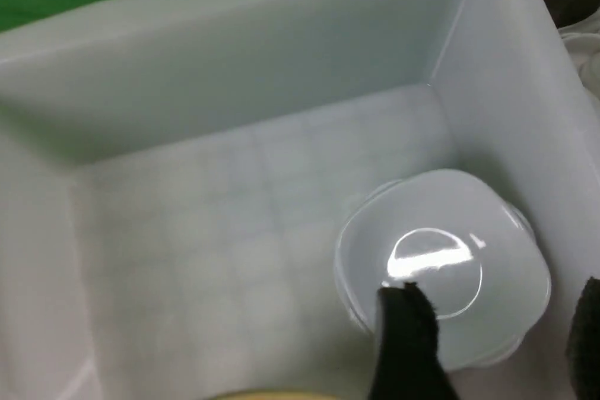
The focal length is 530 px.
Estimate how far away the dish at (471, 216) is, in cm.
32.4
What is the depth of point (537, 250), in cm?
34.2
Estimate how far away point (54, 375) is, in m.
0.378
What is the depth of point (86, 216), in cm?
46.6
